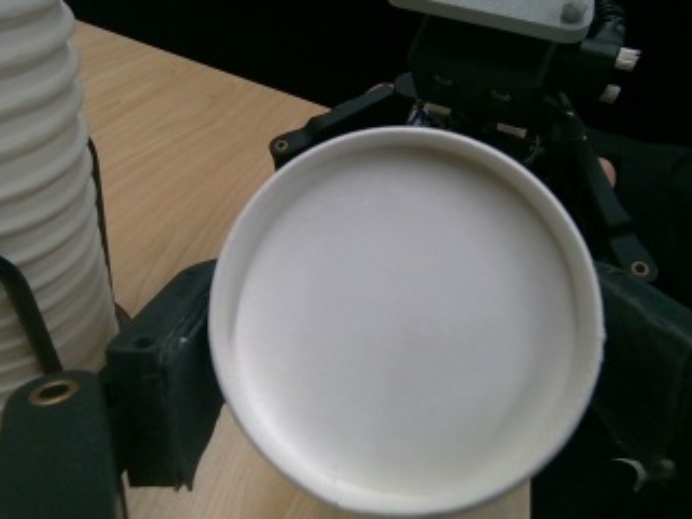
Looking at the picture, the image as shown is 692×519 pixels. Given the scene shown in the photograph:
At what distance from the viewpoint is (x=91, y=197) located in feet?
0.596

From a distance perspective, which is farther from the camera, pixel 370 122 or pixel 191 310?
pixel 370 122

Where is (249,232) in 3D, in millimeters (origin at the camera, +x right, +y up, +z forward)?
(-16, 4, 77)

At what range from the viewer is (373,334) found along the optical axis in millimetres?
77

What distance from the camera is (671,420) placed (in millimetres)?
68

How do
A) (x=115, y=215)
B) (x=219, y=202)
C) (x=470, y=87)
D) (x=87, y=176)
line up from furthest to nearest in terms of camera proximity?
(x=219, y=202)
(x=115, y=215)
(x=87, y=176)
(x=470, y=87)

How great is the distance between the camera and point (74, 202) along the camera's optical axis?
166 mm

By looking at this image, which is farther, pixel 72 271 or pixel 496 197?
pixel 72 271

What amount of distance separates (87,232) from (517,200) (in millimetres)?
168

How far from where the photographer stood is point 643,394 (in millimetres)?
74

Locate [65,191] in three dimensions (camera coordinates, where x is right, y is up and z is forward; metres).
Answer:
(-0.095, 0.023, 0.158)

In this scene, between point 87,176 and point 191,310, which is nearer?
point 191,310

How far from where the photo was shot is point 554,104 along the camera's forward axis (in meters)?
0.153

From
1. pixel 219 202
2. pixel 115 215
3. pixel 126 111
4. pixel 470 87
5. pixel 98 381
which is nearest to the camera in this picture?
pixel 98 381

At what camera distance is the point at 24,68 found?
0.420ft

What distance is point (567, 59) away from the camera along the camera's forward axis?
0.129 m

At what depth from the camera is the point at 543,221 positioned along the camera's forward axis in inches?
2.98

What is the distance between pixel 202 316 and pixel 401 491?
0.044m

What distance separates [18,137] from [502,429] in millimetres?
146

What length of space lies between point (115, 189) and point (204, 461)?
23.0 centimetres

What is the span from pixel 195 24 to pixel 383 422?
0.787m

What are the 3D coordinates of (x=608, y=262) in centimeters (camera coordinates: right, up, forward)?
(8.2, -0.1, 14.5)

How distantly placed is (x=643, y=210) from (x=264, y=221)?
10.74 inches
